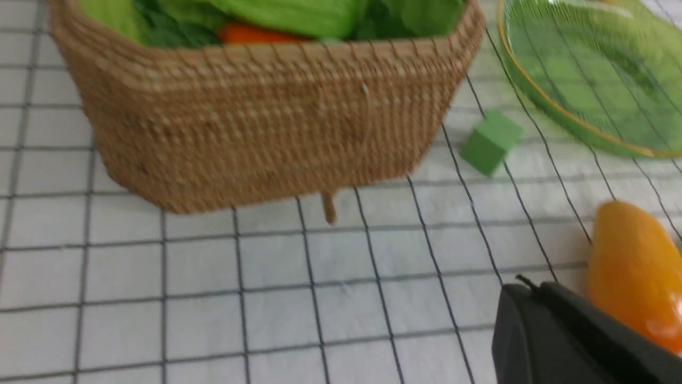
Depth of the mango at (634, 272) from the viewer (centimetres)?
33.9 cm.
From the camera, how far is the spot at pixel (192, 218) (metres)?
0.358 m.
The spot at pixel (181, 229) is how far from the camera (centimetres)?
35.2 cm.
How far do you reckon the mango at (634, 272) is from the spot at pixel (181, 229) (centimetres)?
32.4 cm.
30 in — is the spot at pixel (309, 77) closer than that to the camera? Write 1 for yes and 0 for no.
1
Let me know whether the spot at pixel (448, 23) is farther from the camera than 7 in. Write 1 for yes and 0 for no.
1
